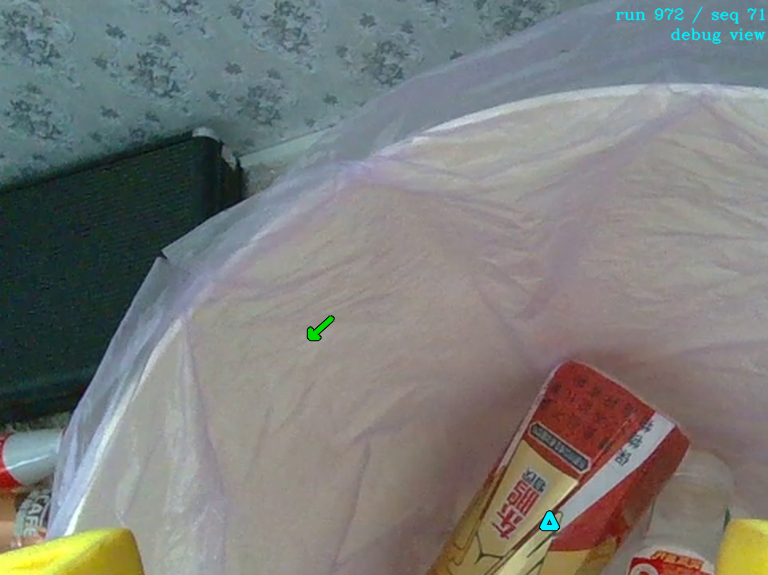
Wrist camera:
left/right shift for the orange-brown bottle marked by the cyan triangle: right: 2.2 in
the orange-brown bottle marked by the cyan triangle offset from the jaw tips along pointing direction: 5.7 in
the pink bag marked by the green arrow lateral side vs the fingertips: left
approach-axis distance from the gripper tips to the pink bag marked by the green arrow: 4.3 in
